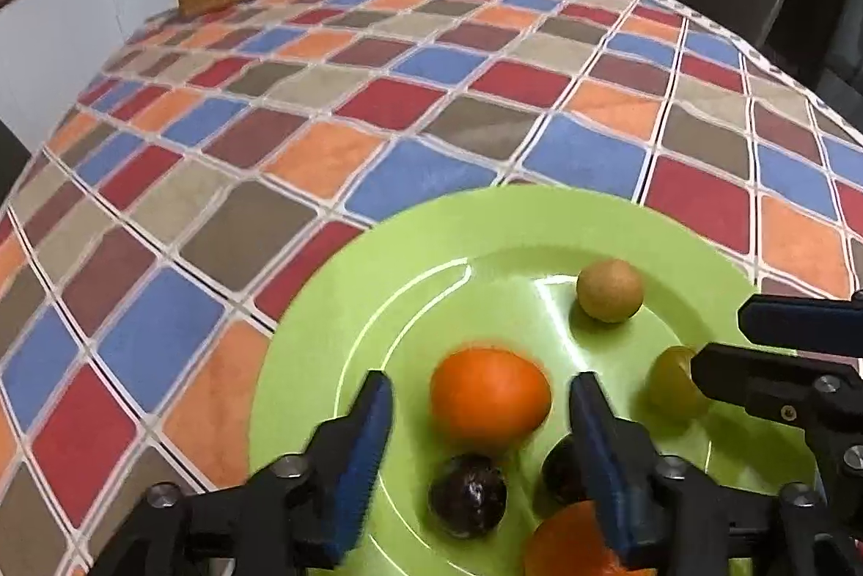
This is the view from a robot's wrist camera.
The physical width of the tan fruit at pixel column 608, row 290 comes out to 3cm.
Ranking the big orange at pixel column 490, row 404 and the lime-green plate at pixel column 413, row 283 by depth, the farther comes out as the lime-green plate.
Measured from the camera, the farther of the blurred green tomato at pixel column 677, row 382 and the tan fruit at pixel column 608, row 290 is the tan fruit.
